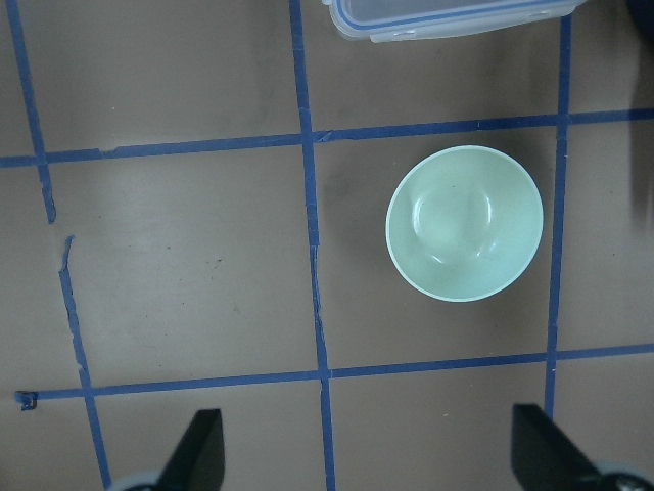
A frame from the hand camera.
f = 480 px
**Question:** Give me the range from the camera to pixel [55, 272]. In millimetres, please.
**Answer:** 465 millimetres

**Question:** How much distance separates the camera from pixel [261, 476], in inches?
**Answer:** 20.7 inches

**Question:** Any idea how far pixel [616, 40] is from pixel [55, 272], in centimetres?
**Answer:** 57.0 centimetres

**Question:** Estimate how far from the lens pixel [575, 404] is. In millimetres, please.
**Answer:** 515 millimetres

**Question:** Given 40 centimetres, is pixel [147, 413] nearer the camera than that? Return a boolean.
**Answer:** false

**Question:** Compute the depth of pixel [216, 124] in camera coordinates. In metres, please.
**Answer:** 0.436 metres

